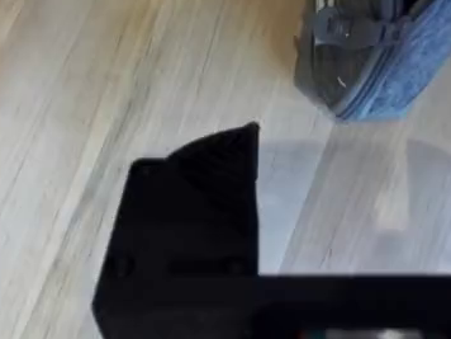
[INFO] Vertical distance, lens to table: 30.2 centimetres
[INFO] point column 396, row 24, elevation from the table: 8.6 centimetres
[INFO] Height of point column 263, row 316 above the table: 20.3 centimetres
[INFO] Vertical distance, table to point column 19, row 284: 0.0 centimetres
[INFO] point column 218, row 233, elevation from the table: 18.0 centimetres
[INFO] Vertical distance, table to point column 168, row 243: 18.3 centimetres
